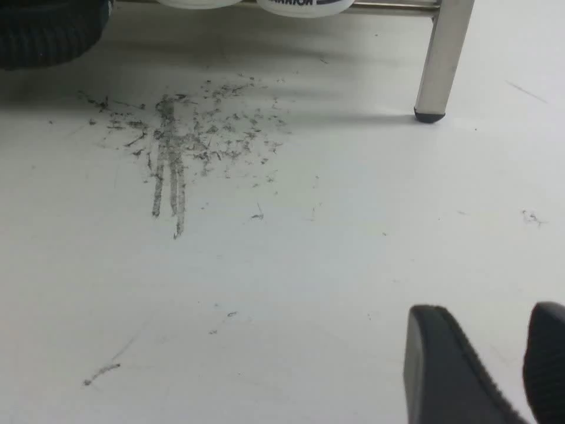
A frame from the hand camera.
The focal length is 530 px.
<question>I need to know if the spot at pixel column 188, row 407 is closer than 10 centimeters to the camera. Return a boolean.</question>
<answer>False</answer>
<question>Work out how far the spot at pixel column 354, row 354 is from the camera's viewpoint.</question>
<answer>Approx. 24.9 centimeters.</answer>
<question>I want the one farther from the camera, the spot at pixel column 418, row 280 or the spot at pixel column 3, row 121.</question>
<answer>The spot at pixel column 3, row 121.</answer>
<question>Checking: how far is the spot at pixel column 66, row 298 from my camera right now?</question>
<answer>Approx. 26.5 centimeters.</answer>
